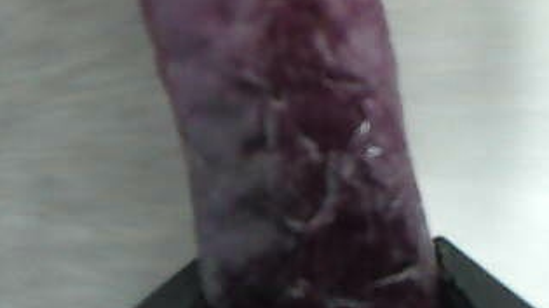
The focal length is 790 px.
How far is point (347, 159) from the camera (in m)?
0.097
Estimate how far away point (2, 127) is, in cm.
14.8
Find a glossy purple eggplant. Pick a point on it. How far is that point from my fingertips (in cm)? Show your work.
Where the fingertips would meet: pixel (331, 265), depth ≈ 13.3 cm
Glossy purple eggplant: pixel (274, 124), depth ≈ 9.7 cm
Ahead = object depth - fingertip depth = 9.7 - 13.3 = -3.6 cm
Right of the fingertips ≈ -0.7 cm
Down from the fingertips ≈ -2.5 cm
Distance = √(ahead² + right² + down²) = √((-3.6)² + (-0.7)² + (-2.5)²) = 4.4 cm
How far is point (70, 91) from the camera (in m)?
0.150
